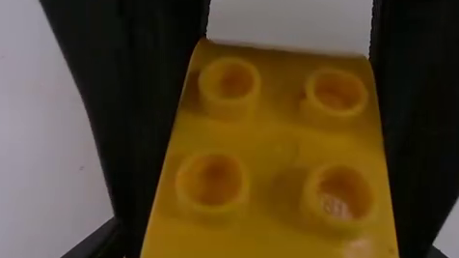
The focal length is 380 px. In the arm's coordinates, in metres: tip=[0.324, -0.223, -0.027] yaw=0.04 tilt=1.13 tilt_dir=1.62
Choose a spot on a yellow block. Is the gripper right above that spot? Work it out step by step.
Yellow block: pixel (283, 192)
Where the gripper would land: (250, 235)
Gap right in the image ≈ 0.006 m
Gap up in the image ≈ -0.008 m, ignoring height (the point only appears above the landing spot because of the viewpoint)
Image right, in the arm's axes = (cos(yaw), sin(yaw)) = (cos(0.04), sin(0.04)) = (0.999, 0.040)
Image up, in the arm's axes = (-sin(yaw), cos(yaw)) = (-0.040, 0.999)
Move = gap right × image right + gap up × image up = 0.006 × (0.999, 0.040) + (-0.008) × (-0.040, 0.999) = (0.006, -0.008) m
Target = tip + move = (0.324, -0.223) + (0.006, -0.008) = (0.330, -0.231) m
Length of the move = √(0.006² + (-0.008)²) = 0.010 m
Lined up (within 0.02 m)? 0.010 < 0.02, so yes
